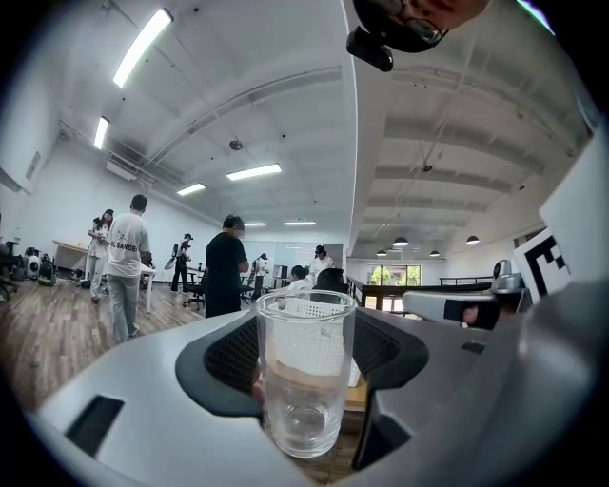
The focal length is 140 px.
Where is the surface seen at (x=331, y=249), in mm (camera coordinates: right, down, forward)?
(1188, 403, 5814)

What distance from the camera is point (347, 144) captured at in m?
2.54

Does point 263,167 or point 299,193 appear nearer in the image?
point 263,167

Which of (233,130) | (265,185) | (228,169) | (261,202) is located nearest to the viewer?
(233,130)

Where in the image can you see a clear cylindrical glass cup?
[302,380]

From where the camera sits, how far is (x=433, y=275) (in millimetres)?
5402

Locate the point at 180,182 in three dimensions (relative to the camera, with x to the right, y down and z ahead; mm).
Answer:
(-4271, -2022, 3898)

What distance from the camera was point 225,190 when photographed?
15.171 ft

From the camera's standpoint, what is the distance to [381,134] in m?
0.88

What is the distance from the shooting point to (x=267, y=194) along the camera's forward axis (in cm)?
481.6

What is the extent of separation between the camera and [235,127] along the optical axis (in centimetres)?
223.1

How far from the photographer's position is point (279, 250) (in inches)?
238.23

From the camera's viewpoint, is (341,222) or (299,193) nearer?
(299,193)

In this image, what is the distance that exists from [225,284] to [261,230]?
5465 millimetres

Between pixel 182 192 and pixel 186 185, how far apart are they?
1.27m

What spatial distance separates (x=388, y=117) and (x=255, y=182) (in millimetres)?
3752

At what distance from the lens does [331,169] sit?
11.071 ft

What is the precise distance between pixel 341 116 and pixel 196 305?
483.3 centimetres
